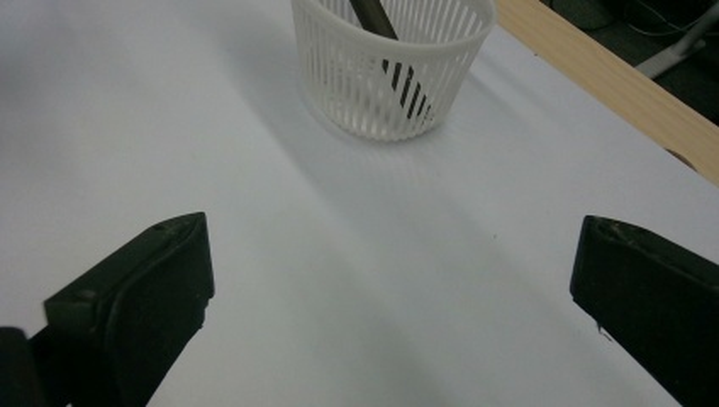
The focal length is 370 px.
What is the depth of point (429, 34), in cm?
27.3
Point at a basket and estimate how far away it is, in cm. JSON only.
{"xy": [380, 82], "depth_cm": 21.8}
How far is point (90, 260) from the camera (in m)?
0.224
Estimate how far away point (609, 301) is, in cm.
8.0
